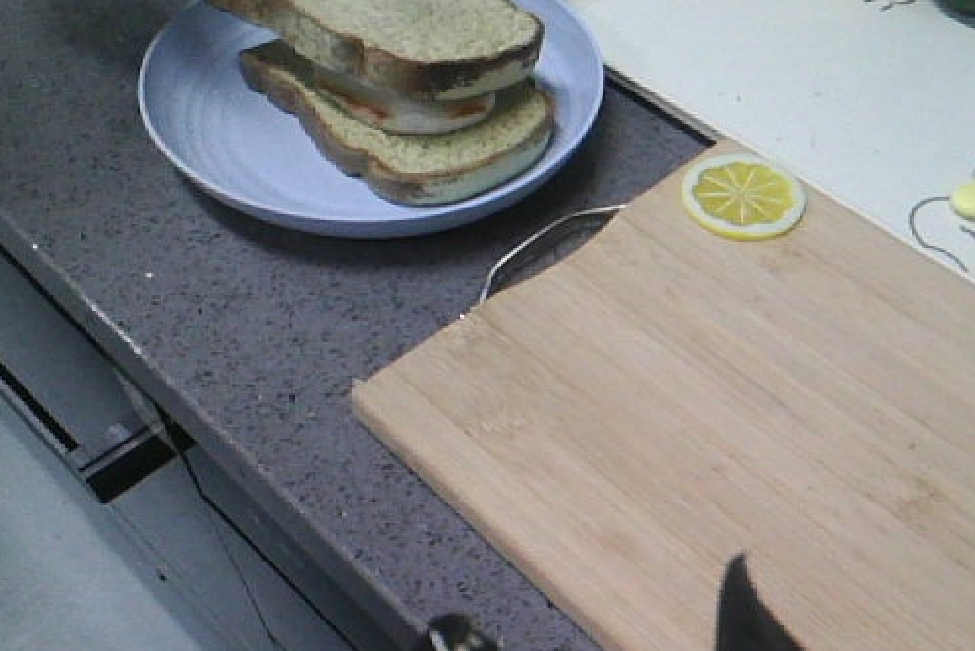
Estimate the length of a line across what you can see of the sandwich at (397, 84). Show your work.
True size ≈ 14.7 cm
Endpoints: (248, 84), (535, 84)
Size in the image = 535 − 248 = 287 px
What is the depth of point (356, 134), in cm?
46.0
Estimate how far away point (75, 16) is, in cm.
54.6
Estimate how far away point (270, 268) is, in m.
0.439
